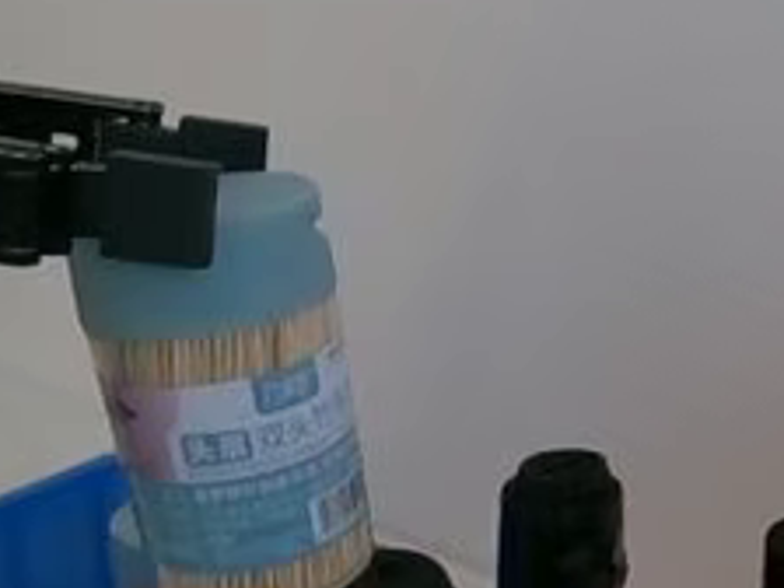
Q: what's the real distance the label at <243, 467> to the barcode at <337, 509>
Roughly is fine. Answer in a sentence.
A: The straight-line distance between the label at <243, 467> and the barcode at <337, 509> is 1 inch.
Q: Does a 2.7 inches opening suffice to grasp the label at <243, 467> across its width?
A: Yes.
